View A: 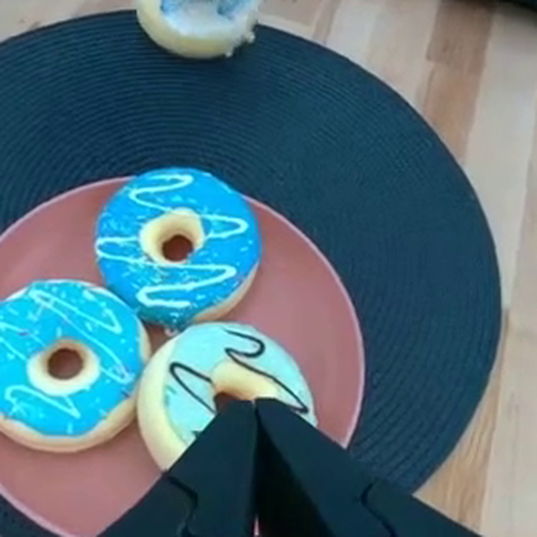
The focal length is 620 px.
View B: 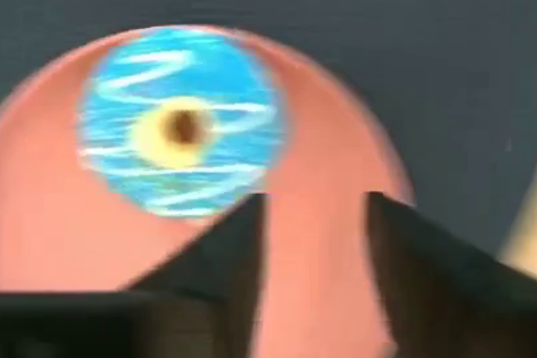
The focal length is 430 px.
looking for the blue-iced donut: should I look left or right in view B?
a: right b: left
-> b
